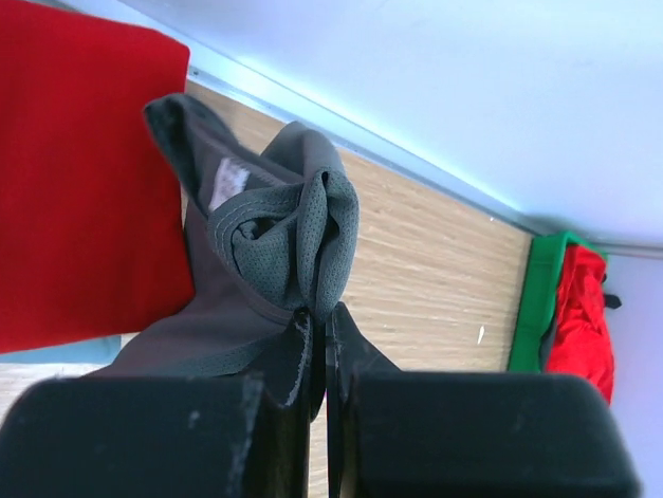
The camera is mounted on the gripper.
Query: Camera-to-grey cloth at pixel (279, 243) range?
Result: about 14.0 centimetres
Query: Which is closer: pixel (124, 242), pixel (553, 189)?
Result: pixel (124, 242)
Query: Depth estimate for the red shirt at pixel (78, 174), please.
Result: about 23.7 centimetres
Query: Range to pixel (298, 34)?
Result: about 31.6 centimetres
